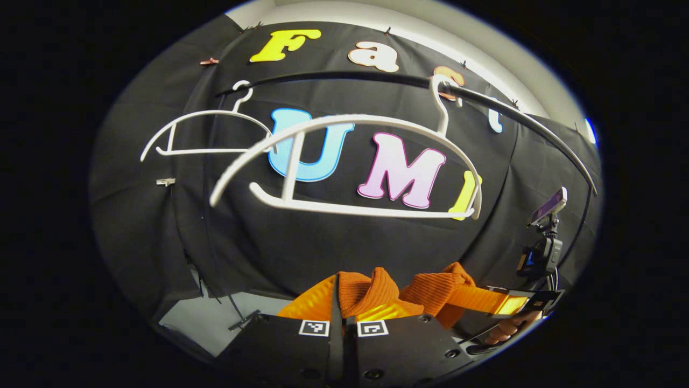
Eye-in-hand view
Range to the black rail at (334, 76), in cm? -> 18.0 cm from the camera.
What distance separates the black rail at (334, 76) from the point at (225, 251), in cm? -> They're about 102.6 cm apart.
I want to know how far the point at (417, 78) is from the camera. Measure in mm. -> 136 mm.
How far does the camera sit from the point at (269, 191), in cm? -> The point at (269, 191) sits about 69.3 cm away.
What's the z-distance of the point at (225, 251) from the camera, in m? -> Maybe 0.757 m.
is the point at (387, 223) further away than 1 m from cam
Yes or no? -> no
